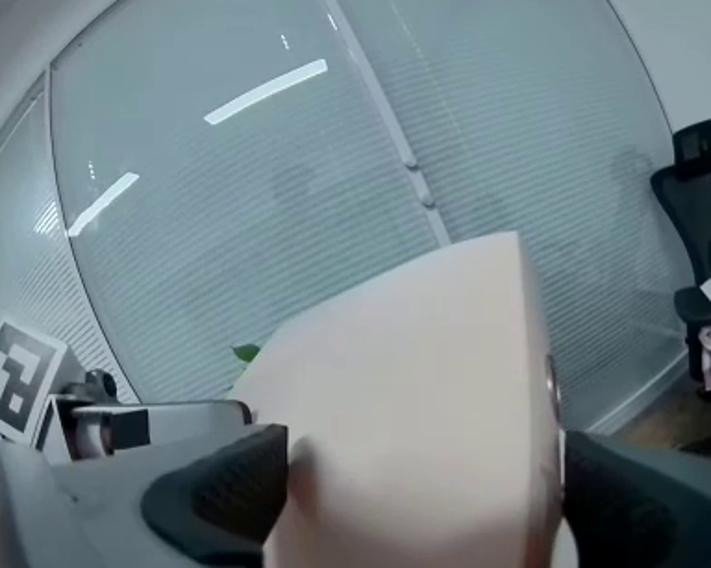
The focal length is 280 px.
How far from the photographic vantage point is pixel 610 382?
0.72 metres

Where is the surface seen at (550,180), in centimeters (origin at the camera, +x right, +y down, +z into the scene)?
(55.3, -31.5, 65.9)

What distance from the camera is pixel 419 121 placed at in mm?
672

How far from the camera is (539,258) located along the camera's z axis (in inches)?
27.12

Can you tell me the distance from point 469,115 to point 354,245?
478 mm

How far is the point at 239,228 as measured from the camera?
0.74m

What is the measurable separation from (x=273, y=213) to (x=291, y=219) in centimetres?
5.2

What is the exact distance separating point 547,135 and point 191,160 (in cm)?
101.7

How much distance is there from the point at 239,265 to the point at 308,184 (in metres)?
0.28

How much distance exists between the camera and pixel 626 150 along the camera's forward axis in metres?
0.62

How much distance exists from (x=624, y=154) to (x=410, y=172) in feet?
2.52

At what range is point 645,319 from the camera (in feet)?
2.23

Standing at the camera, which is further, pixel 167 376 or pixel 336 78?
pixel 167 376

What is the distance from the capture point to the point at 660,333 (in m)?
0.68

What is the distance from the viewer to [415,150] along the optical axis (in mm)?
683

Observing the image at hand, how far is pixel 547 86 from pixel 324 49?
666mm

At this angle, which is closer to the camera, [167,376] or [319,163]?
[319,163]

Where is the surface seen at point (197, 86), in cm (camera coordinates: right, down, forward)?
(-48.5, -56.4, 70.2)

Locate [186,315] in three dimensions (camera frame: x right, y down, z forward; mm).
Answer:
(-492, 86, 782)

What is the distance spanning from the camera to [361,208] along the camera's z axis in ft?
2.36
